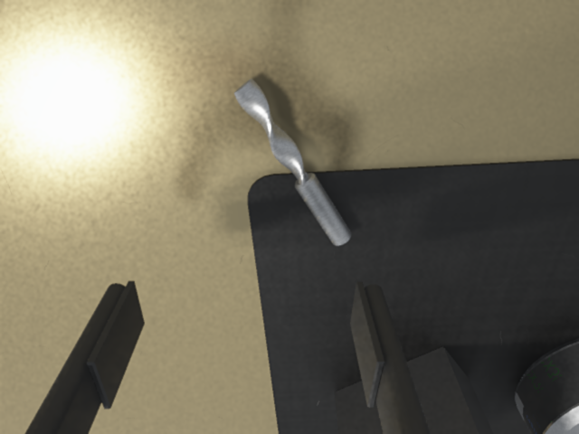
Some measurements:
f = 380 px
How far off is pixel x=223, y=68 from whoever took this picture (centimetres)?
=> 13 cm
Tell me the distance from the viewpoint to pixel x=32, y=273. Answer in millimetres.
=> 178 mm
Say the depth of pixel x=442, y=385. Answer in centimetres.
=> 19 cm
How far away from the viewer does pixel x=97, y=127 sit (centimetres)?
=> 14 cm
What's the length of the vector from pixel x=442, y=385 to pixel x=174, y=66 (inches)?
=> 7 in
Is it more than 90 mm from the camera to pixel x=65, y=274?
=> Yes
